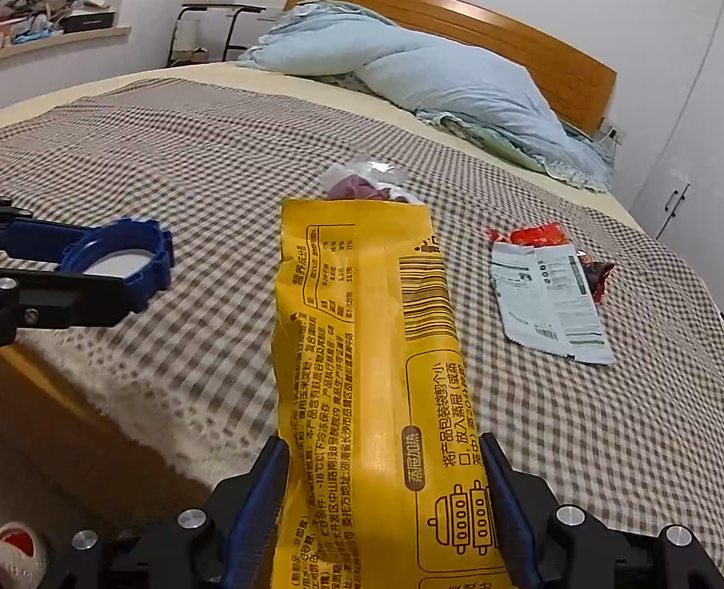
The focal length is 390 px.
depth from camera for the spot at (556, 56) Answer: 59.9 inches
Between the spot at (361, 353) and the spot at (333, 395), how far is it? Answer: 0.7 inches
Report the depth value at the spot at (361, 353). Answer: 4.6 inches
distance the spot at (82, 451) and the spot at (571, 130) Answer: 79.9 inches
